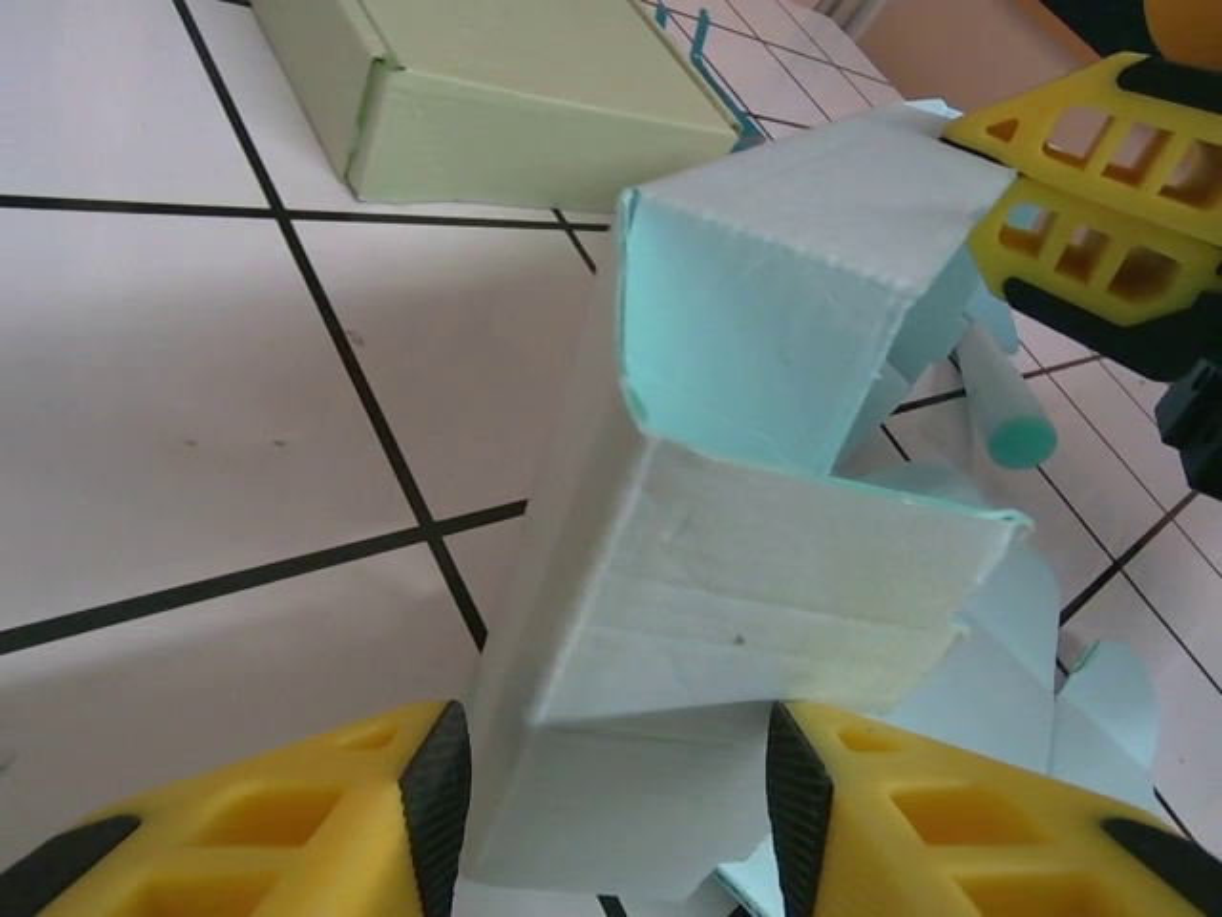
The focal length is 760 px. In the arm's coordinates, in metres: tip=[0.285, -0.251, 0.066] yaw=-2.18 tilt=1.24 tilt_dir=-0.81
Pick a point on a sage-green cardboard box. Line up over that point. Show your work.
Sage-green cardboard box: pixel (527, 104)
Spot straight below the gripper: (618, 737)
Gap right in the picture ≈ -0.020 m
Gap up in the picture ≈ 0.192 m
Picture right, in the arm's axes = (cos(yaw), sin(yaw)) = (cos(-2.18), sin(-2.18)) = (-0.572, -0.820)
Picture up, in the arm's axes = (-sin(yaw), cos(yaw)) = (0.820, -0.572)
Move = gap right * picture right + gap up * picture up = -0.020 * (-0.572, -0.820) + 0.192 * (0.820, -0.572) = (0.169, -0.093) m
Goal = tip + move = (0.285, -0.251) + (0.169, -0.093) = (0.454, -0.344) m
Distance to move = sqrt(0.169^2 + (-0.093)^2) = 0.193 m
Lined up before the move (within 0.02 m)? 0.193 >= 0.02, so no
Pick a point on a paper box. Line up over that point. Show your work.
Paper box: pixel (707, 577)
Spot straight below the gripper: (618, 737)
Gap right in the picture ≈ -0.006 m (measured in the arm's xy plane; from this camera angle, the point appears right of the landing spot)
Gap up in the picture ≈ 0.005 m
Picture right, in the arm's axes = (cos(yaw), sin(yaw)) = (cos(-2.18), sin(-2.18)) = (-0.572, -0.820)
Picture up, in the arm's axes = (-sin(yaw), cos(yaw)) = (0.820, -0.572)
Move = gap right * picture right + gap up * picture up = -0.006 * (-0.572, -0.820) + 0.005 * (0.820, -0.572) = (0.008, 0.002) m
Goal = tip + move = (0.285, -0.251) + (0.008, 0.002) = (0.293, -0.249) m
Distance to move = sqrt(0.008^2 + 0.002^2) = 0.008 m
Lined up before the move (within 0.02 m)? 0.008 < 0.02, so yes
